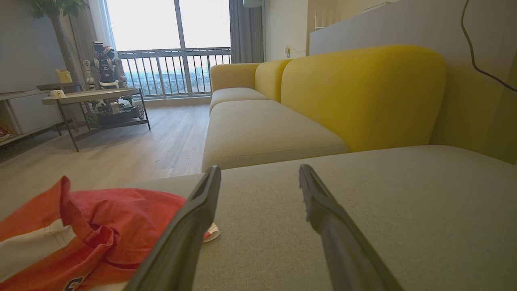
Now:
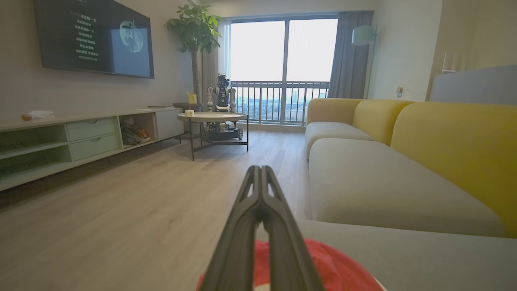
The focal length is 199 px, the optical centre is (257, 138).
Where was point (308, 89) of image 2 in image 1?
[211, 57]
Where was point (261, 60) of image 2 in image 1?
[152, 25]
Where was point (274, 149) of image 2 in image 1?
[181, 123]
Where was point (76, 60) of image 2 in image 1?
out of view
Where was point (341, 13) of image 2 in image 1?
out of view
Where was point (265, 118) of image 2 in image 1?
[170, 92]
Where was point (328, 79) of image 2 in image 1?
[228, 44]
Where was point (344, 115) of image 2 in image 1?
[246, 80]
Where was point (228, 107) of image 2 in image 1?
[115, 83]
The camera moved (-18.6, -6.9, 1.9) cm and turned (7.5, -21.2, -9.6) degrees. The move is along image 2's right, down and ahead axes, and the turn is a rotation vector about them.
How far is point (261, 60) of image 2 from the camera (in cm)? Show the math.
In image 1: (152, 25)
Lens distortion: small
Corrected for the turn = (152, 25) rotated by (-7.5, 21.2, 9.6) degrees = (252, 58)
Shift in x = 252 - 261 = -9 px, too small to triangulate
Depth ≈ 337.5 cm
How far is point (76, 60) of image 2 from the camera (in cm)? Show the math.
In image 1: out of view, so can't triangulate
Depth ≈ 149.5 cm
